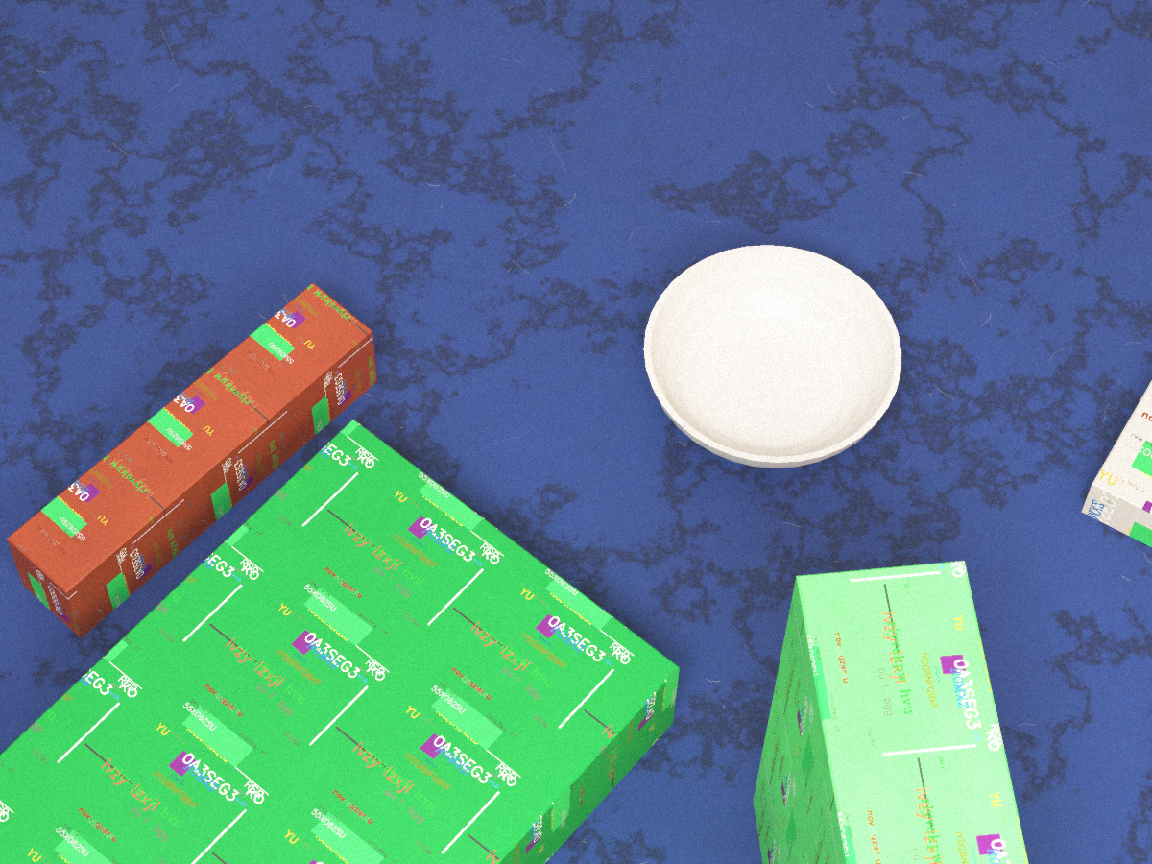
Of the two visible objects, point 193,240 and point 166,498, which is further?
point 193,240

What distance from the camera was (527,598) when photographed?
42.86 inches

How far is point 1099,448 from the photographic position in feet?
3.927

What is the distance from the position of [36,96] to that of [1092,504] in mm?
551

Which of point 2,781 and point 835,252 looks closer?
point 2,781

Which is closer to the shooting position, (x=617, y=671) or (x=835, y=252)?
(x=617, y=671)

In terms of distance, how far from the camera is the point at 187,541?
115.9 cm

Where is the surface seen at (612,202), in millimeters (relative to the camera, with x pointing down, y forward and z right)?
(-112, 1264, 17)

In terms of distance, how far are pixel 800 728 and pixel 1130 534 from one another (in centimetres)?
28.4

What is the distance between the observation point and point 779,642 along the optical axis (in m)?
1.143

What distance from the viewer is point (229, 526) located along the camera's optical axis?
1.168m

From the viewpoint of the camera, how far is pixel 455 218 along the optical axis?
125.7 cm

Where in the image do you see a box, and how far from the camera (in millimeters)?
(194, 460), 1134 millimeters

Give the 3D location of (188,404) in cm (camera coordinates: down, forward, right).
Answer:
(-1.2, 114.8, -17.1)

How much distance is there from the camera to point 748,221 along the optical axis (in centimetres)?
125.9

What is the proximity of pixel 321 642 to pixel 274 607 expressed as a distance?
0.085ft

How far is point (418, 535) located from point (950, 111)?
0.377 m

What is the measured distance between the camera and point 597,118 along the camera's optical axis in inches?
50.78
